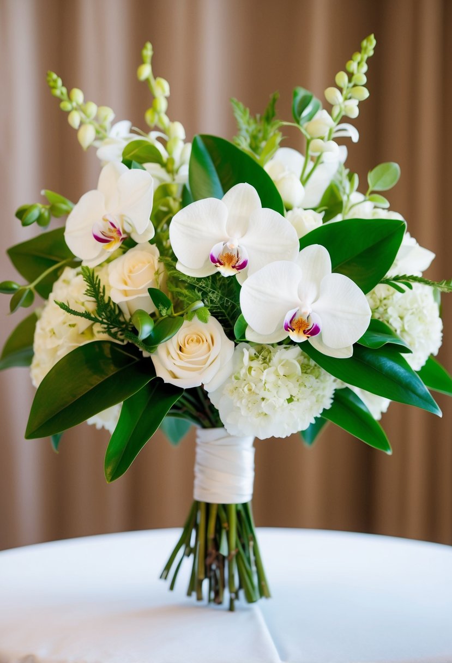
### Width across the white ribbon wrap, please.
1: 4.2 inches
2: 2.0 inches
2: 2.0 inches

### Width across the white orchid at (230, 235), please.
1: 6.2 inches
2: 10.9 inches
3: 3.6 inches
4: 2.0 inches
3: 3.6 inches

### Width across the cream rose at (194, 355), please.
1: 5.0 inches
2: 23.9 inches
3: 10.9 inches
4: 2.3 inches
4: 2.3 inches

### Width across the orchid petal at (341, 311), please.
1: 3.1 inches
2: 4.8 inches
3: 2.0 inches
3: 2.0 inches

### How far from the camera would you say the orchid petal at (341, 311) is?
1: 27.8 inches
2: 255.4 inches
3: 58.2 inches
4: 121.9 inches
1: 27.8 inches

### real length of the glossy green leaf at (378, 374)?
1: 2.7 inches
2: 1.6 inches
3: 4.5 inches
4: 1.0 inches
3: 4.5 inches

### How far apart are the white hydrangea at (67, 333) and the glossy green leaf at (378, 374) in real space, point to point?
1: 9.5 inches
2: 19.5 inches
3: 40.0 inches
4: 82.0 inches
1: 9.5 inches

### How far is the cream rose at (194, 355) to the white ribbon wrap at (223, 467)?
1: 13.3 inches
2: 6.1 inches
2: 6.1 inches

